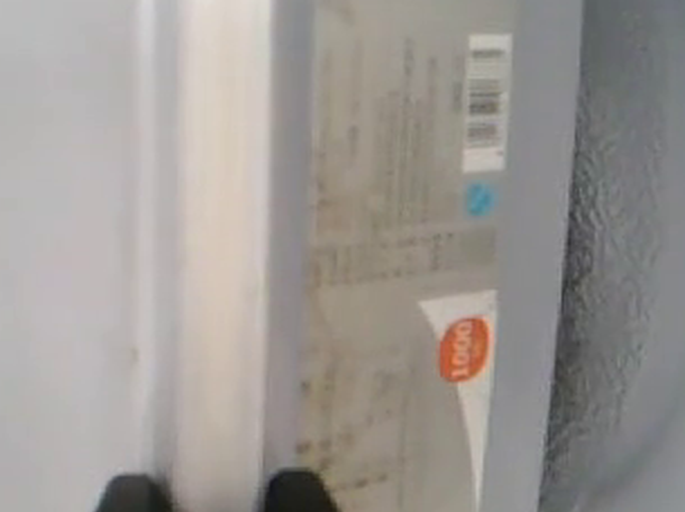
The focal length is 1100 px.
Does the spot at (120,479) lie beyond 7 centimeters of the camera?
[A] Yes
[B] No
[A]
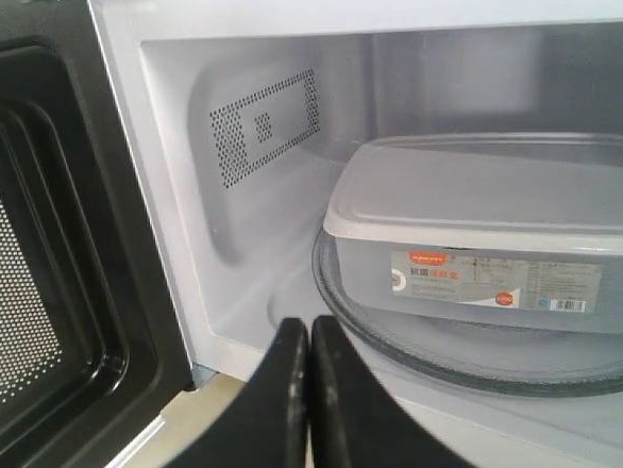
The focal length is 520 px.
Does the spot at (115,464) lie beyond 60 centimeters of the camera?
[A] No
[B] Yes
[A]
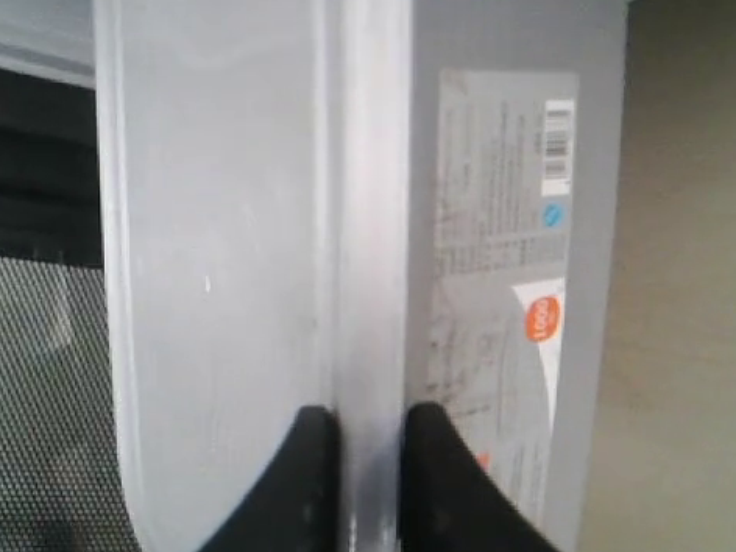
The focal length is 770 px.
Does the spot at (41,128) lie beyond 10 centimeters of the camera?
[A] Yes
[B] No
[A]
